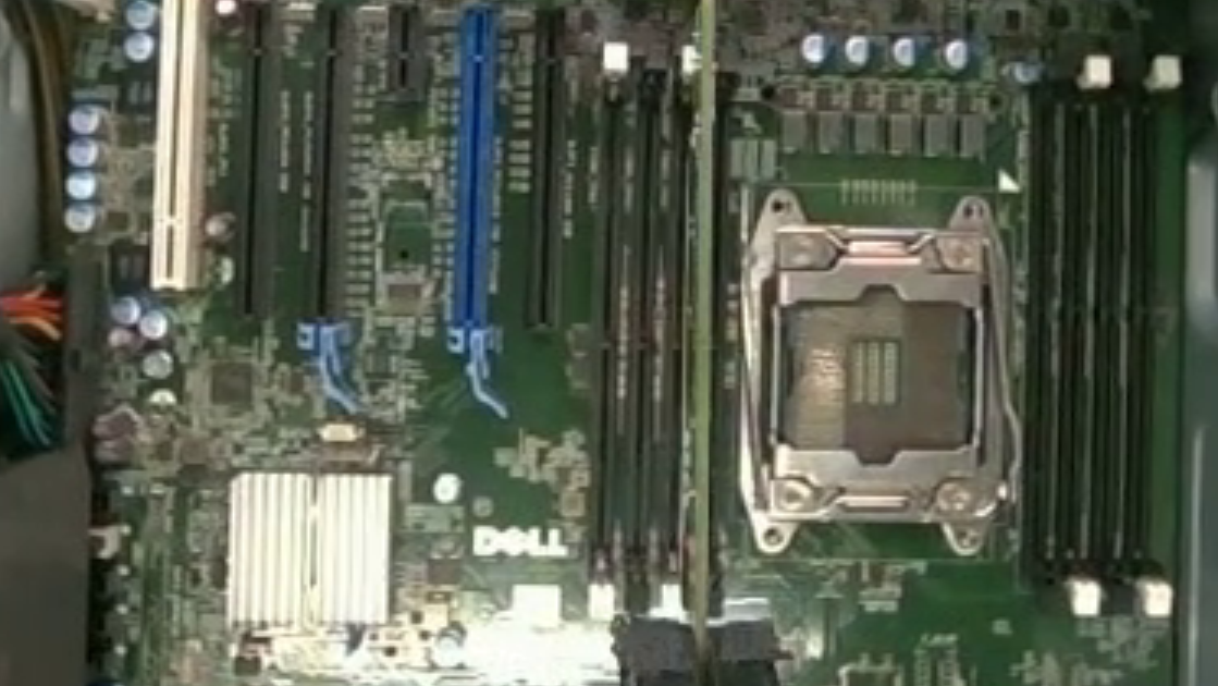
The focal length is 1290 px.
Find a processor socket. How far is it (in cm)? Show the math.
Location: (873, 403)
Edges: (875, 519), (880, 228)
Size in pixels = sqrt((880 - 875)**2 + (519 - 228)**2) = 291 px
True size ~ 8.2 cm
Depth = focal length * true size / size in pixels = 1290 * 8.2 / 291 = 36.4 cm
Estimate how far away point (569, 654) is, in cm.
36.2
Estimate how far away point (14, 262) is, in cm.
34.5
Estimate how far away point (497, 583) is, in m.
0.362
